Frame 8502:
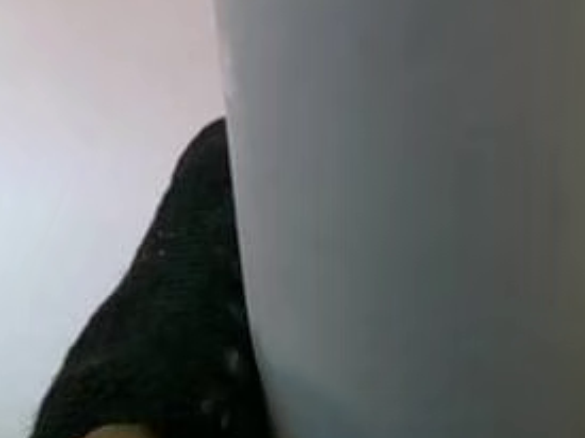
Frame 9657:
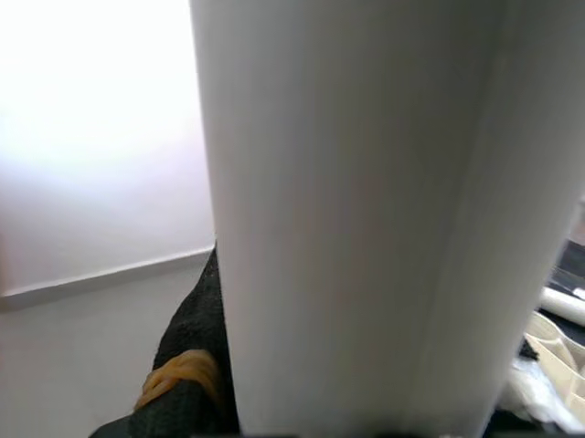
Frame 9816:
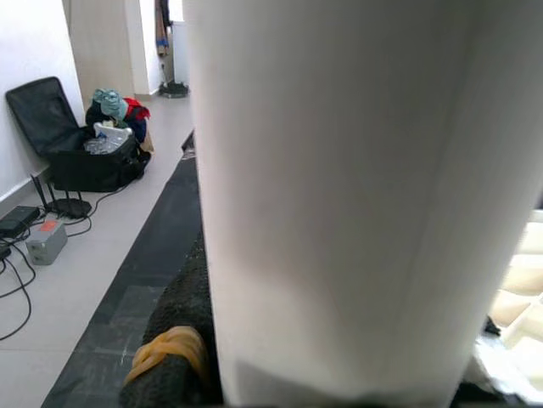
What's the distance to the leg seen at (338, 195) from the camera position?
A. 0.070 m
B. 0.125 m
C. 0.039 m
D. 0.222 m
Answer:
C. 0.039 m
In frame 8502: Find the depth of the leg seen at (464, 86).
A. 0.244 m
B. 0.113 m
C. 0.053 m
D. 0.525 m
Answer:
C. 0.053 m
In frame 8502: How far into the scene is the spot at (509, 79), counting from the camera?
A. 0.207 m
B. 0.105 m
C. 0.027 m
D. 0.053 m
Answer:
D. 0.053 m
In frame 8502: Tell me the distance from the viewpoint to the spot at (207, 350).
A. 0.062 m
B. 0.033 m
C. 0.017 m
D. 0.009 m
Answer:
A. 0.062 m
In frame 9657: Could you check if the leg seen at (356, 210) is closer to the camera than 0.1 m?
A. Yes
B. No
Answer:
A. Yes
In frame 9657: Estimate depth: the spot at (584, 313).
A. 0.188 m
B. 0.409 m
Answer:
B. 0.409 m
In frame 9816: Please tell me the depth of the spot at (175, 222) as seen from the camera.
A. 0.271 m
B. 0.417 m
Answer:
B. 0.417 m
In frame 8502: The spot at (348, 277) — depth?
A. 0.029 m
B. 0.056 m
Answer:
B. 0.056 m
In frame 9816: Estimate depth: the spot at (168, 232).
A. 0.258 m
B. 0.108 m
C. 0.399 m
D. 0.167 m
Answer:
C. 0.399 m
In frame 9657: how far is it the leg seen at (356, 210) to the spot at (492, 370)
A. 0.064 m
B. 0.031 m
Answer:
B. 0.031 m
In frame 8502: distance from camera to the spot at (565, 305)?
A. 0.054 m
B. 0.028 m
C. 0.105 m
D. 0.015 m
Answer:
A. 0.054 m
